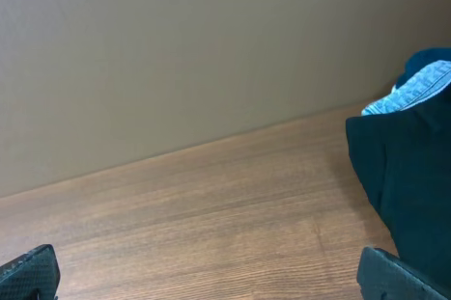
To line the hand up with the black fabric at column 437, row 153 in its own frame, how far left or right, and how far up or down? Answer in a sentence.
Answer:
In the tool frame, pointing the fingers straight at the black fabric at column 437, row 153 calls for a shift of 24.0 cm to the right and 7.6 cm down.
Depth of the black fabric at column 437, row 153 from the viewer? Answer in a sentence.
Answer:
The black fabric at column 437, row 153 appears at a camera distance of 33.7 cm.
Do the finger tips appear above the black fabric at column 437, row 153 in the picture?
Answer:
No.
